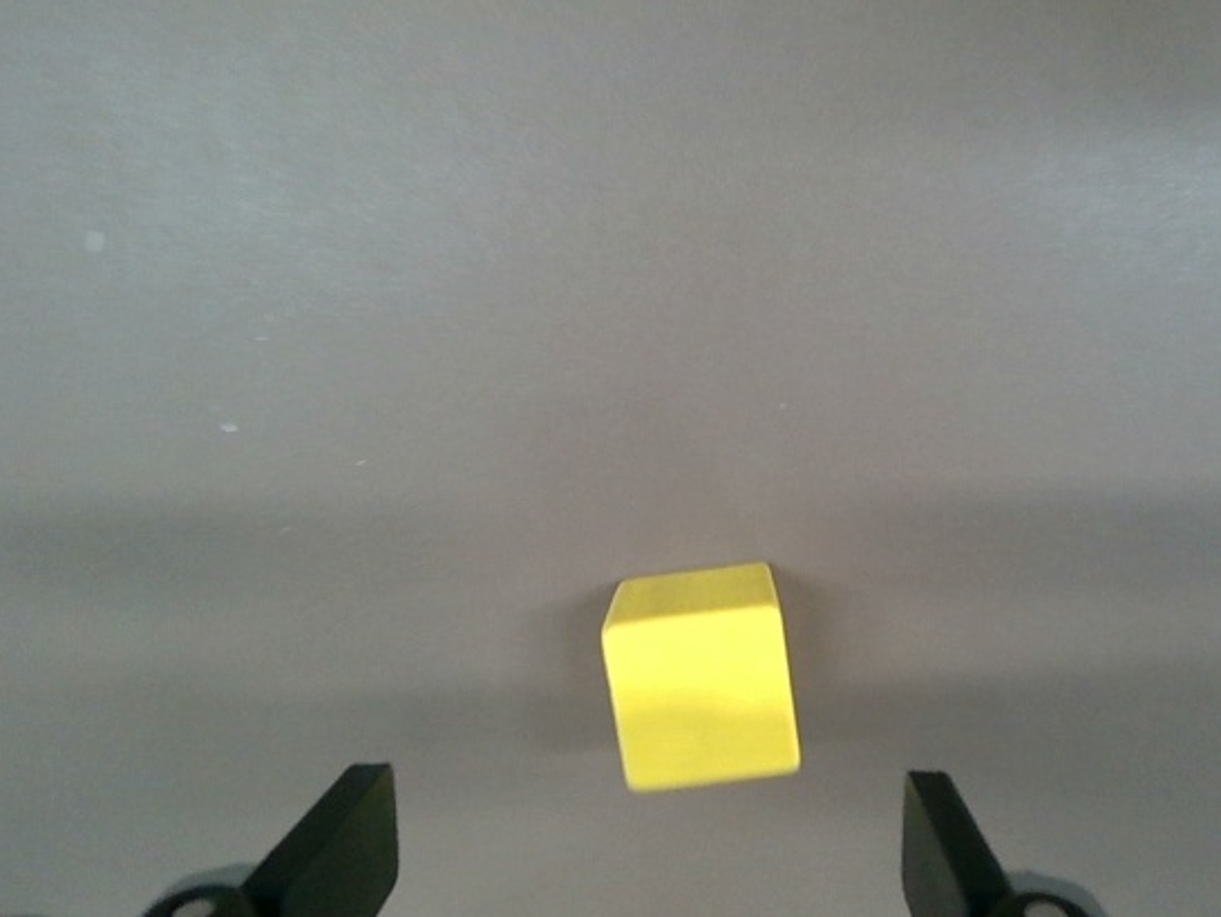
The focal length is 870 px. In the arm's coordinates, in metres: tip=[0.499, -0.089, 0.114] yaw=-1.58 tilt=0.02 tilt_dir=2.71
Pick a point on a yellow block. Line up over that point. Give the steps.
Yellow block: pixel (698, 676)
Spot straight below the gripper: (674, 656)
Gap right in the picture ≈ 0.007 m
Gap up in the picture ≈ -0.006 m
Picture right, in the arm's axes = (cos(yaw), sin(yaw)) = (cos(-1.58), sin(-1.58)) = (-0.009, -1.000)
Picture up, in the arm's axes = (-sin(yaw), cos(yaw)) = (1.000, -0.009)
Move = gap right · picture right + gap up · picture up = 0.007 · (-0.009, -1.000) + (-0.006) · (1.000, -0.009) = (-0.006, -0.007) m
Target = tip + move = (0.499, -0.089) + (-0.006, -0.007) = (0.493, -0.096) m
Length of the move = √((-0.006)² + (-0.007)²) = 0.009 m
Lined up already (within 0.02 m)? 0.009 < 0.02, so yes
